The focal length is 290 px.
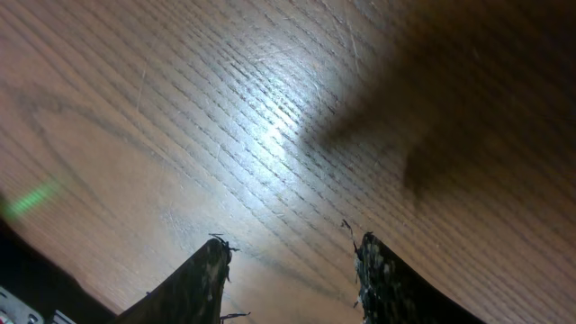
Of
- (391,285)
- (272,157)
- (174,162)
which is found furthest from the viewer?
(174,162)

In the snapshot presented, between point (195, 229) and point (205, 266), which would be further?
point (195, 229)

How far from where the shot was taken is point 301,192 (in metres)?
0.13

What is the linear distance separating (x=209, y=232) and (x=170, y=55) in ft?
0.30

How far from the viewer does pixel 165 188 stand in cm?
15.4

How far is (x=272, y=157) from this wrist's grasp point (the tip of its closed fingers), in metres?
0.05

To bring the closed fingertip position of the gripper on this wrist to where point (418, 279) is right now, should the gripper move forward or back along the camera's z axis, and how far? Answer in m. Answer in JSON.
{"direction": "back", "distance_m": 0.028}

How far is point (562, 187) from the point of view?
0.302 feet

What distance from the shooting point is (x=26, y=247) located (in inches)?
9.81

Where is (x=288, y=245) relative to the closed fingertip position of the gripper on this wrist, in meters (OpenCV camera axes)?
(0.002, 0.007, 0.049)

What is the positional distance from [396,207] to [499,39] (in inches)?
2.54

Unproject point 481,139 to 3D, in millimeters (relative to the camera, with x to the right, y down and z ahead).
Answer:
(63, -7, 93)

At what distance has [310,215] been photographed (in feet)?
0.43

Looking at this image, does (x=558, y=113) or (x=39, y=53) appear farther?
(x=39, y=53)

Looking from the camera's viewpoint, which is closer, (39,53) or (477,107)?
(477,107)

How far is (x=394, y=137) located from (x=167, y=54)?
0.09 m

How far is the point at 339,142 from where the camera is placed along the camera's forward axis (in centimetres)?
11.0

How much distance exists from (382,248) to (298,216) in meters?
0.05

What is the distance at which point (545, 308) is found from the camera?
11.4 cm

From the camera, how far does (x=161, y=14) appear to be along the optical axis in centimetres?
10.9

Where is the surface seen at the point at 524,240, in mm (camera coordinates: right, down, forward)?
(86, 29, 104)

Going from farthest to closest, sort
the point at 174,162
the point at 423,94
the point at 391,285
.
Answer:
the point at 174,162 → the point at 423,94 → the point at 391,285

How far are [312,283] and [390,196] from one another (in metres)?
0.07

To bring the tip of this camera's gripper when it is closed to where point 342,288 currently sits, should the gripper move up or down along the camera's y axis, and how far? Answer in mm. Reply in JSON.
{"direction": "down", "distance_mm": 29}

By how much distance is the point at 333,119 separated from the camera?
0.11 meters

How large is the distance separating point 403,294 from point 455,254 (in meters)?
0.07

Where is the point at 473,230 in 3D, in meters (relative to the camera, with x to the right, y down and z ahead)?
(0.071, 0.026, 0.109)
